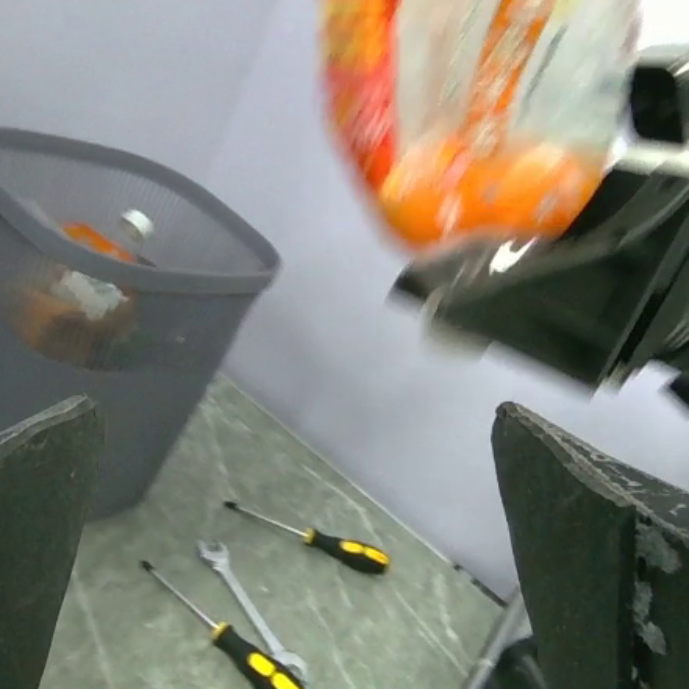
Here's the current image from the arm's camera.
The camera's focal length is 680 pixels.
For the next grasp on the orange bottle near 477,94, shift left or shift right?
Right.
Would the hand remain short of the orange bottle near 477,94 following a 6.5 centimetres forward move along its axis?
Yes.
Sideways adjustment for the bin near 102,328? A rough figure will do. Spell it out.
Sixteen centimetres left.
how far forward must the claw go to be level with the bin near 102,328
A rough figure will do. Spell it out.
Twenty-four centimetres.
